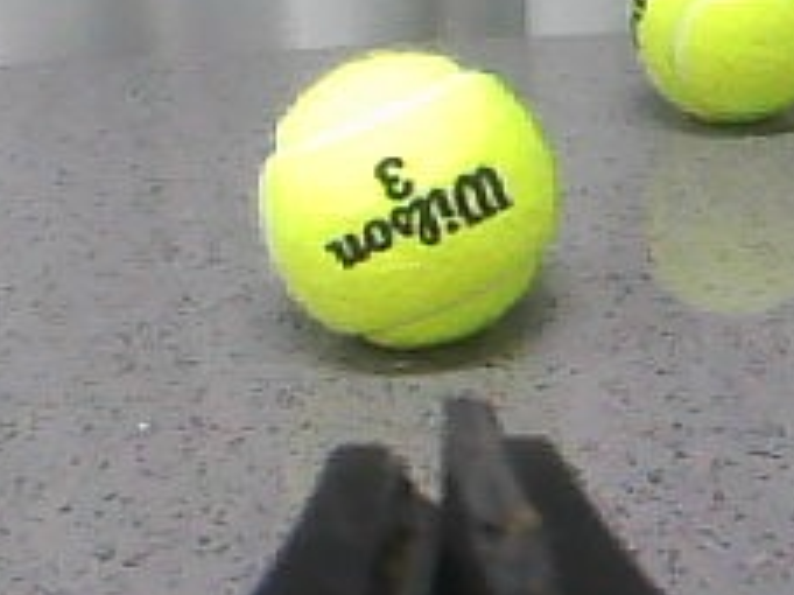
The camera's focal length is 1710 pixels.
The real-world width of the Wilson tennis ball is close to 66 mm.
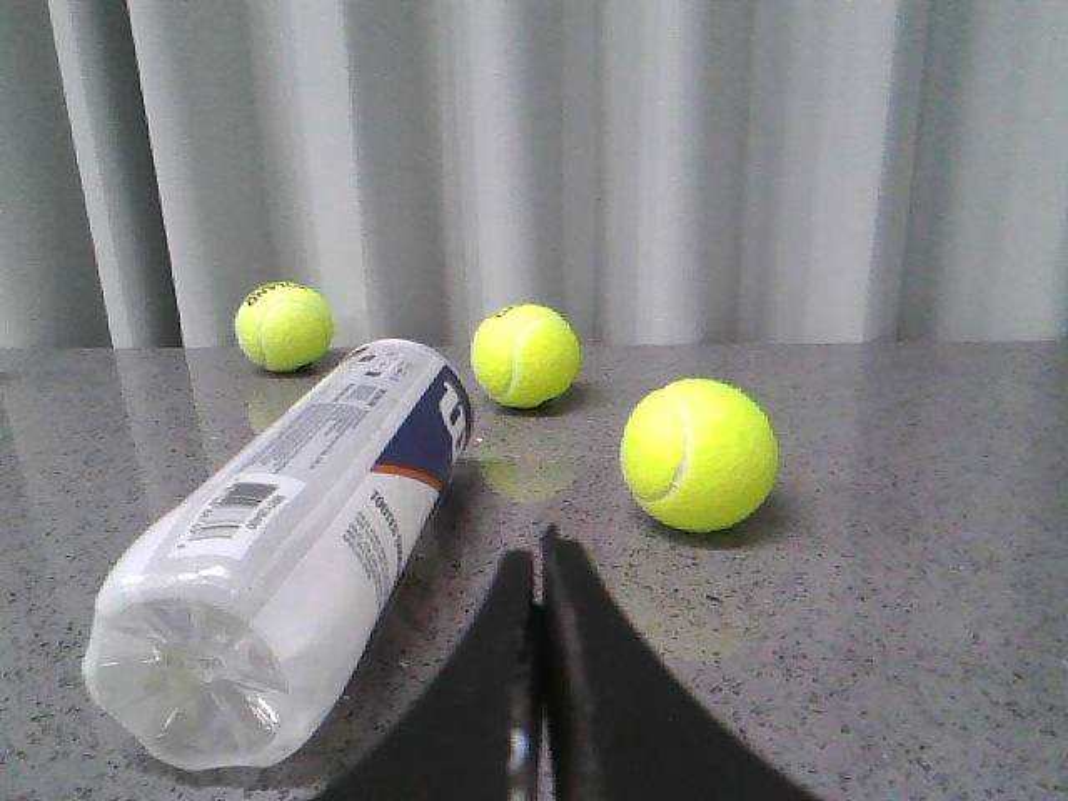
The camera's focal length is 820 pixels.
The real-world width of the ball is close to 66 mm.
